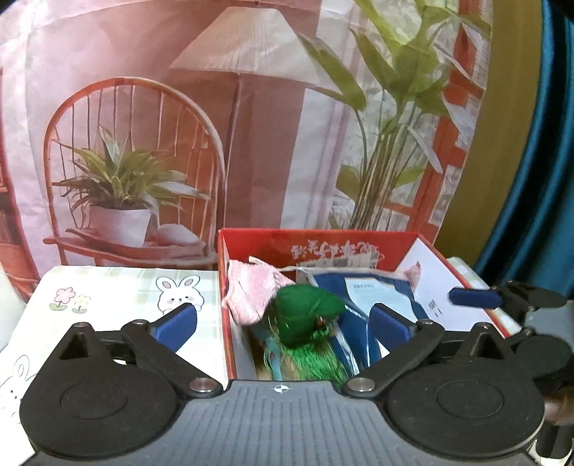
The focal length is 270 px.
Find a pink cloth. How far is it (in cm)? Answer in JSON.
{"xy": [255, 282], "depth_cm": 27.8}
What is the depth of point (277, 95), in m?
0.38
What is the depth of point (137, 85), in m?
0.33
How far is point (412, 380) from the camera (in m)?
0.06
